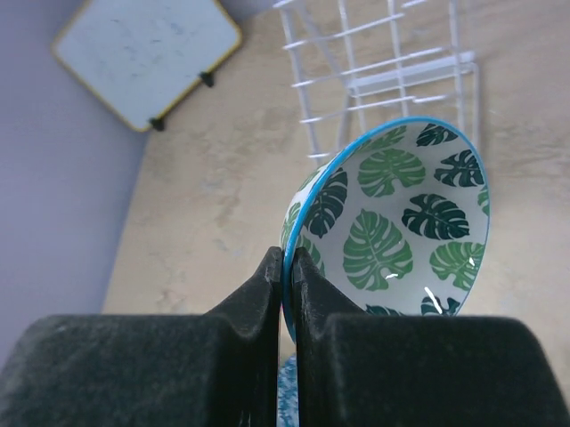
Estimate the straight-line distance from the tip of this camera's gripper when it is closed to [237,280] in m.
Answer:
0.374

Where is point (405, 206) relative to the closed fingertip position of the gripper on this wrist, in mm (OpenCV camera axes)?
(65, -22, 44)

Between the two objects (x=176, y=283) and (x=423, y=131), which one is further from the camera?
(x=176, y=283)

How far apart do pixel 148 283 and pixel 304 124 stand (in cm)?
39.0

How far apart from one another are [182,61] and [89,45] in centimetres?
16.7

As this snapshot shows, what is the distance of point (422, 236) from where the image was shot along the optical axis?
0.196m

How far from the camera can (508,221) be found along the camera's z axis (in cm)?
33.7

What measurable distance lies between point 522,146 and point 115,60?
0.673 m

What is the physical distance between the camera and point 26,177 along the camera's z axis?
2.000 feet

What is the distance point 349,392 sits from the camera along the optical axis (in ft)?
0.101

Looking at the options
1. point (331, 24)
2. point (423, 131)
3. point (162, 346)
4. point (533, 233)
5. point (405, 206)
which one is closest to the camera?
point (162, 346)

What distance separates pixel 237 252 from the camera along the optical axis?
0.522 metres

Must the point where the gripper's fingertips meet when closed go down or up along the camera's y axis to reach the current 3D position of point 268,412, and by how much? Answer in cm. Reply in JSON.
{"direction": "down", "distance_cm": 2.6}

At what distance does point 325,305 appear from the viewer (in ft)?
0.283

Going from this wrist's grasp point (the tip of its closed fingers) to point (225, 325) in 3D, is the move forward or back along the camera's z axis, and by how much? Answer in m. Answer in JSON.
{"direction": "back", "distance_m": 0.114}

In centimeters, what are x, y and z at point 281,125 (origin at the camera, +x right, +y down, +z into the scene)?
(-1.4, -14.3, 54.0)

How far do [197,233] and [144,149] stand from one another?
0.295 m

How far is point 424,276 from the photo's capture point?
193mm

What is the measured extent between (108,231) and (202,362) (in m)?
0.788

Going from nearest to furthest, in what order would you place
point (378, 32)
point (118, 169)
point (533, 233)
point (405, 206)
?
point (405, 206) < point (533, 233) < point (378, 32) < point (118, 169)

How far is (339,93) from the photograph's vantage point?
19.41 inches

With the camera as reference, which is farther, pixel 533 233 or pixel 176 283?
pixel 176 283

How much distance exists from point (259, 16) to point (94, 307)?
0.658 meters

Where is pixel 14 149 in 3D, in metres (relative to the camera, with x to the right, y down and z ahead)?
(-0.477, -0.120, 0.596)

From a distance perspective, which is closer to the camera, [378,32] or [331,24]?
[378,32]

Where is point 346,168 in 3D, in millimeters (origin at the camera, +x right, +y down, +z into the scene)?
(27, -24, 171)

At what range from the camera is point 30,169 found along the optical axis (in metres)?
0.616
